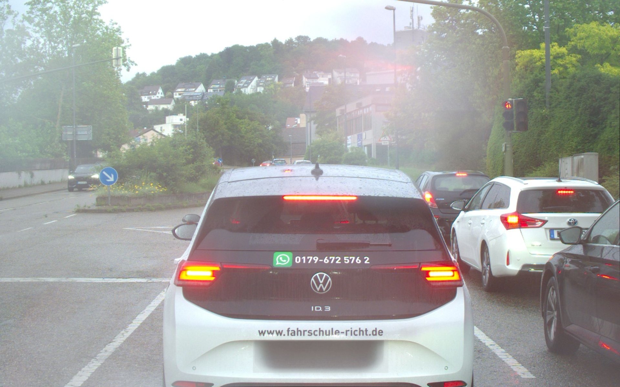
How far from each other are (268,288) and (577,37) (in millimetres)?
49402

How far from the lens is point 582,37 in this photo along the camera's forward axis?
5065 centimetres

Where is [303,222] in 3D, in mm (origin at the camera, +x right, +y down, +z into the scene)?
(-26, 172, 5783)

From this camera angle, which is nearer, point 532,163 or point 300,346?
point 300,346

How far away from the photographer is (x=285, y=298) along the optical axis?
19.0 feet

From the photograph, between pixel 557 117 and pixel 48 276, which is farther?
pixel 557 117

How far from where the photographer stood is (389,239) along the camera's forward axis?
229 inches

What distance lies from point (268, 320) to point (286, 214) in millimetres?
573

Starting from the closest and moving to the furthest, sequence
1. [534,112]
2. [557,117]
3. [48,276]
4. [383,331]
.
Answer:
1. [383,331]
2. [48,276]
3. [534,112]
4. [557,117]

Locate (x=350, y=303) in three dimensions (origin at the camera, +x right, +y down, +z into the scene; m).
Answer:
(0.22, 0.59, 5.76)

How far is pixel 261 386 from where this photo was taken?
5.70 metres

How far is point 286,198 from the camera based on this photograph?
5827mm

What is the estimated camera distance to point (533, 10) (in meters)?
52.9

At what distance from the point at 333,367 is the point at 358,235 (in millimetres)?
692

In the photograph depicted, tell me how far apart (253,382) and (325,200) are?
1013mm

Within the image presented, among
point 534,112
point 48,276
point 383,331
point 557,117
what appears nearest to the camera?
point 383,331

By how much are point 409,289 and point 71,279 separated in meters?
9.96

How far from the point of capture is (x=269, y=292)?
19.0 feet

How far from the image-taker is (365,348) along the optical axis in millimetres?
5720

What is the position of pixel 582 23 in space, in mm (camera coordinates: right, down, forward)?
(12992, -7798, 52288)

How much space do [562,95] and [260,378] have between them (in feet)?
89.6

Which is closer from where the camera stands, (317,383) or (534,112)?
(317,383)

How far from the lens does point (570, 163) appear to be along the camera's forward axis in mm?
28836
